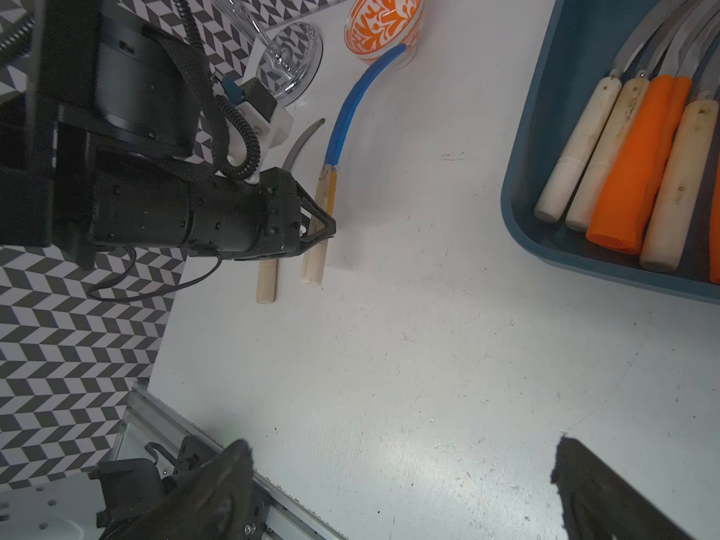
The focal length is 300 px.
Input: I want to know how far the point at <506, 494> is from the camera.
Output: 0.254 m, roughly.
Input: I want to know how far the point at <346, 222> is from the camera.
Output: 0.407 m, roughly.
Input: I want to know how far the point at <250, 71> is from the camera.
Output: 0.646 m, roughly.
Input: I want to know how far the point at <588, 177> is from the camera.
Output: 0.254 m, roughly.
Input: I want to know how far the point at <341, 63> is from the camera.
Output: 0.492 m, roughly.
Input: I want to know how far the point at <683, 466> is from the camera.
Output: 0.202 m, roughly.
